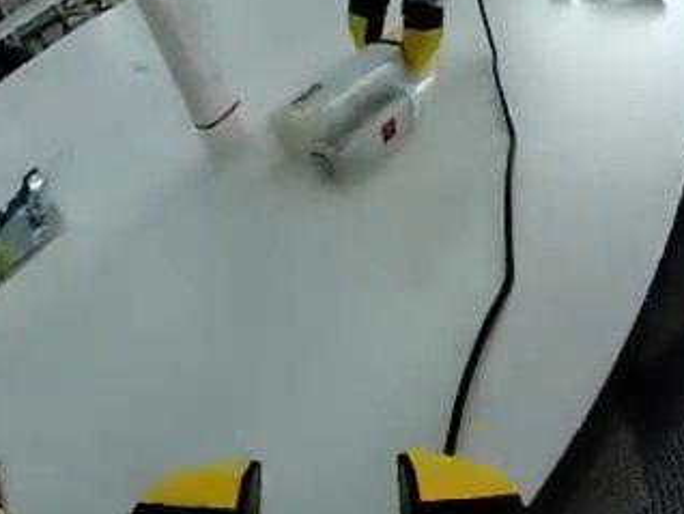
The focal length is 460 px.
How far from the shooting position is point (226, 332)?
0.23m

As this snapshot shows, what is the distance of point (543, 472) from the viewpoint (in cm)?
15.8

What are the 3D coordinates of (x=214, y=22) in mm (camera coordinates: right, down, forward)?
(-184, -342, 580)

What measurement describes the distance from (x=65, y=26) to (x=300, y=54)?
3965mm

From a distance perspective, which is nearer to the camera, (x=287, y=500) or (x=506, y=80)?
(x=287, y=500)

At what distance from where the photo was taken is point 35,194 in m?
0.37

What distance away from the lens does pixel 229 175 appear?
1.051ft

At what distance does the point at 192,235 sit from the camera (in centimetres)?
28.6

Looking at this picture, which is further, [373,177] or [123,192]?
[123,192]

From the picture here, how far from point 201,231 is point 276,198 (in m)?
0.05

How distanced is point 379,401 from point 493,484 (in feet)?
0.34

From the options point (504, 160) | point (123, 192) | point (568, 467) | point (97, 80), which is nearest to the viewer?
point (568, 467)

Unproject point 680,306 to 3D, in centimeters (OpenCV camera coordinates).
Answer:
(17.6, 2.6, 18.7)

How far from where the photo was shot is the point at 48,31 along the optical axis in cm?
293.2

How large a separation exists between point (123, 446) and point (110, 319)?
0.09m

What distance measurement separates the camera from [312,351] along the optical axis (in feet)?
0.71

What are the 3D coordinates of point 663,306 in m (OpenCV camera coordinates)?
(0.166, 0.026, 0.191)

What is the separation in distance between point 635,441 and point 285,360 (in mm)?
170

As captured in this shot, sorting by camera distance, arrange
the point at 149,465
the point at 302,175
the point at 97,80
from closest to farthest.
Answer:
the point at 149,465 < the point at 302,175 < the point at 97,80

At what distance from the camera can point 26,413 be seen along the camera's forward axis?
0.706 feet

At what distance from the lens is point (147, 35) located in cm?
62.4

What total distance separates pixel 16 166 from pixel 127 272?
309mm
